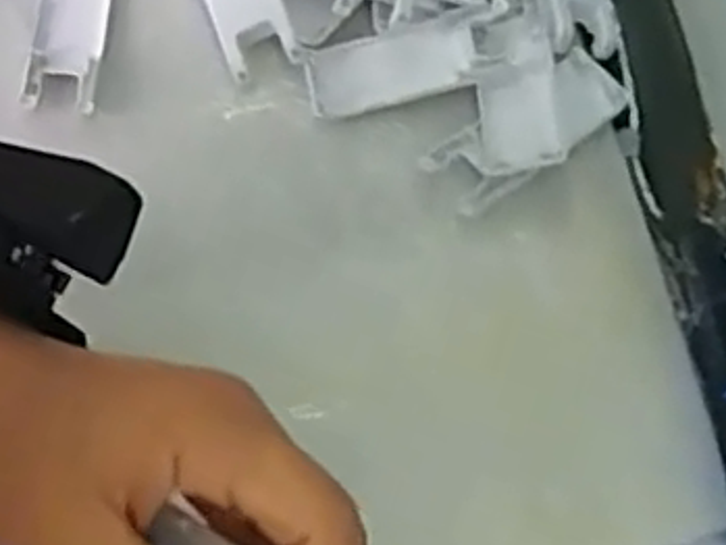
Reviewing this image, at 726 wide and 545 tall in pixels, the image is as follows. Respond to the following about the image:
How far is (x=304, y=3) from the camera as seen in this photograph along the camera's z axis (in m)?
0.624

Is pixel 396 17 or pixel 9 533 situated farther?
pixel 396 17

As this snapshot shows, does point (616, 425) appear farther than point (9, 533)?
Yes

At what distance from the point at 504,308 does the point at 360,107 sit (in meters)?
0.123

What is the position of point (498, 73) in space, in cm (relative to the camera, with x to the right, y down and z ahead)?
(6.6, -9.8, 60.7)

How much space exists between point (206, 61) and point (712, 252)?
0.869 ft

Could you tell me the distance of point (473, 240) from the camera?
1.963 feet

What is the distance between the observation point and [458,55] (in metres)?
0.613

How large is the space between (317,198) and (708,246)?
0.189 meters

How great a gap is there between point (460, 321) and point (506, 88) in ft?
0.399

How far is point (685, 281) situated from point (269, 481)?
14.35 inches

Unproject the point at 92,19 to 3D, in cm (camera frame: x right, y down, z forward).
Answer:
(-14.1, -13.2, 62.4)

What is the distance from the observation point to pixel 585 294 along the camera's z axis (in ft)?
1.933

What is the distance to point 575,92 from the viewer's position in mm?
621

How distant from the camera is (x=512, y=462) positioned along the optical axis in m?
0.573

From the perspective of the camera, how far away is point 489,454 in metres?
0.575

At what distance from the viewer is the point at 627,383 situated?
580mm

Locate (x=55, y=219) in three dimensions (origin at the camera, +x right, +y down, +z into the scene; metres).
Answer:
(-0.085, -0.014, 0.331)

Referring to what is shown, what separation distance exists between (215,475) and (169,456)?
0.012 meters

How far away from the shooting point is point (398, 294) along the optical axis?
0.596 metres

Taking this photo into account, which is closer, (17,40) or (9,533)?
(9,533)
